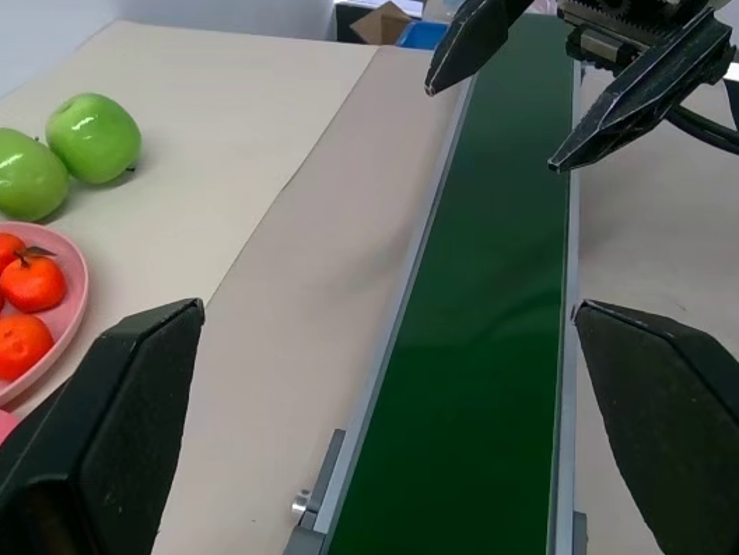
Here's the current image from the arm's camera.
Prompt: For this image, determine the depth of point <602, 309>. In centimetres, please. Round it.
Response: Around 9 cm.

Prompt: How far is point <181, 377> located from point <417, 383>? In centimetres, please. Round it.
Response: Around 18 cm.

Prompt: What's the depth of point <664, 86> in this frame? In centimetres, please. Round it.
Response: Around 19 cm.

